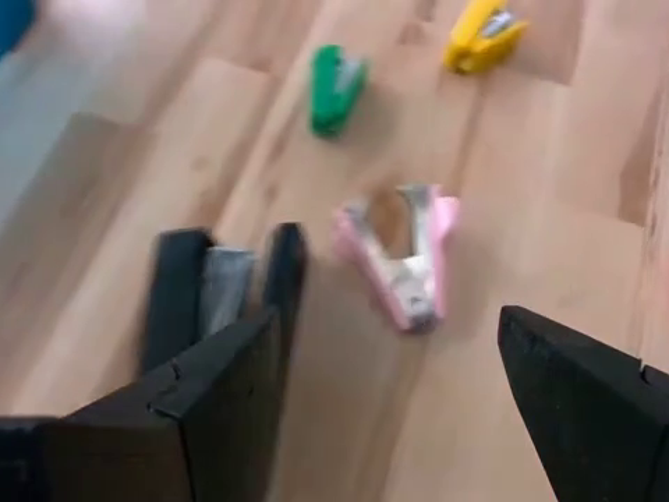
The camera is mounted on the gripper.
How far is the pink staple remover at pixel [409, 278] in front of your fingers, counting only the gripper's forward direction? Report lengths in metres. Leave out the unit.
0.067
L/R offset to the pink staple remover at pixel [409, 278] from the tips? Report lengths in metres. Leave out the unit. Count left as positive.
-0.013
